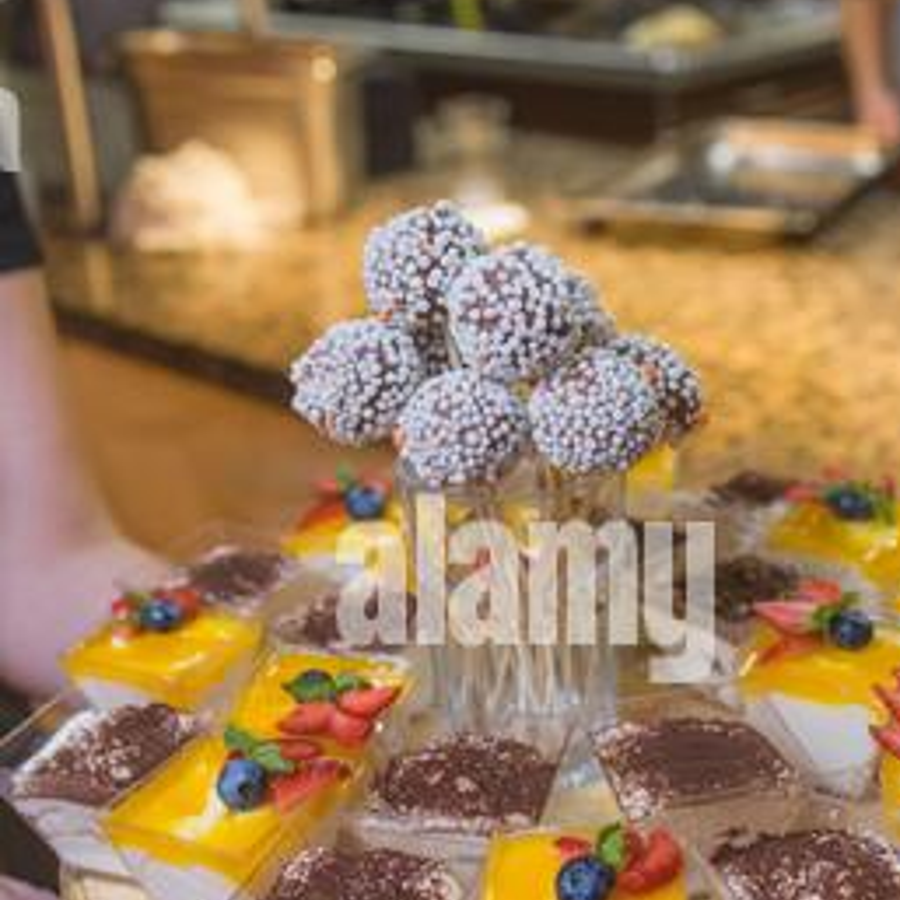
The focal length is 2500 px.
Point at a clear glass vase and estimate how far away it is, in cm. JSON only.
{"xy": [516, 597], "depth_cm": 74.5}
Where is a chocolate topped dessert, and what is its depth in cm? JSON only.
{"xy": [821, 880], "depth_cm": 66.9}
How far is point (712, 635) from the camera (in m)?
0.779
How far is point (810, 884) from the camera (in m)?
0.669
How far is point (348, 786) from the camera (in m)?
0.725
